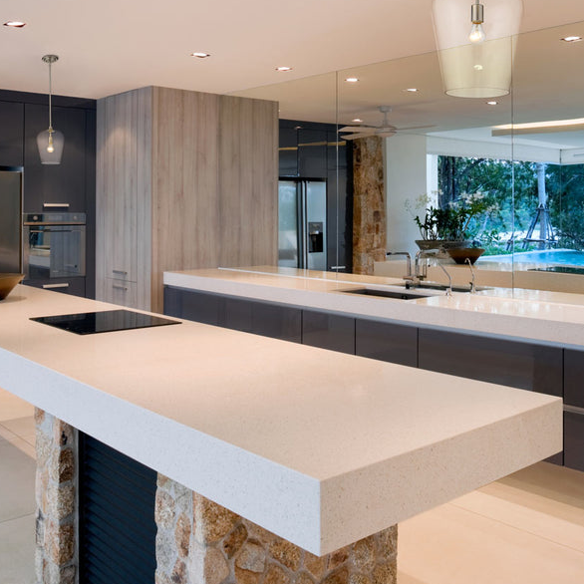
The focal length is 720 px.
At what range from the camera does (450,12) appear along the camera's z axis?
2.10 meters

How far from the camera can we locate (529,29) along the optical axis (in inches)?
147

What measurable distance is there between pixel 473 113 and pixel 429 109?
342 mm

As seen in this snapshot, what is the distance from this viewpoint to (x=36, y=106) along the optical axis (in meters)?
5.86

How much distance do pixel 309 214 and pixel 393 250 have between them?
3.02 ft

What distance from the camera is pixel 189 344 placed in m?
2.53

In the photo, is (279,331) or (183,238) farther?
(183,238)

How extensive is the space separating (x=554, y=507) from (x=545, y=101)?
6.43 ft

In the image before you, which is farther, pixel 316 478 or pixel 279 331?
pixel 279 331

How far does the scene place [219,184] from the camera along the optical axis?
18.9 ft

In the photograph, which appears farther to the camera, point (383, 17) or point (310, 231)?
point (310, 231)

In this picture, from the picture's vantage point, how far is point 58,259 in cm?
607

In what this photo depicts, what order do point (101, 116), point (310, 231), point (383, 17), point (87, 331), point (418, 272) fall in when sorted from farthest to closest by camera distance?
point (101, 116)
point (310, 231)
point (418, 272)
point (383, 17)
point (87, 331)

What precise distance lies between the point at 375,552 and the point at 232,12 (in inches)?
103

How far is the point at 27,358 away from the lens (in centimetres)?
224

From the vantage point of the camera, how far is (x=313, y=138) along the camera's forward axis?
492 cm

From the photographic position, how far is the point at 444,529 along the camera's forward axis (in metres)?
3.04

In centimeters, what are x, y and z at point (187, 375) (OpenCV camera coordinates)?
(-29, 23, 204)

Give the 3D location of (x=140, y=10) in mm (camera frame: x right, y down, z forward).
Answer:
(-732, -1356, 3455)

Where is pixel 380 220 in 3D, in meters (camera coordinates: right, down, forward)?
(0.54, -0.43, 4.36)

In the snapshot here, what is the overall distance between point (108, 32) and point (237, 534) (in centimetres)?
302

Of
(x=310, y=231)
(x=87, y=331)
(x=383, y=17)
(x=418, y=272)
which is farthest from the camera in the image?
(x=310, y=231)

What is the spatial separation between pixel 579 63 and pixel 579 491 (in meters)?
2.09
